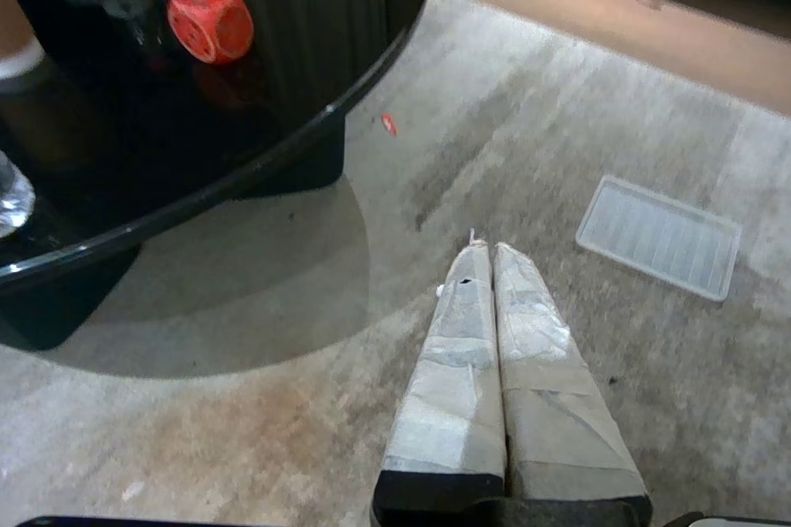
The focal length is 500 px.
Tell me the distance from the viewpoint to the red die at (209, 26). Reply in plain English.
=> The red die at (209, 26) sits about 0.406 meters away.
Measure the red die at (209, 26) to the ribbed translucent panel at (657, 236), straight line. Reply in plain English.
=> It comes to 0.772 meters.
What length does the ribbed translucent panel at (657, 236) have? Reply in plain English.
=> 0.273 meters, roughly.
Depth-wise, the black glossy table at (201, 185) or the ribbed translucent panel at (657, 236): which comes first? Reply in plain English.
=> The black glossy table is in front.
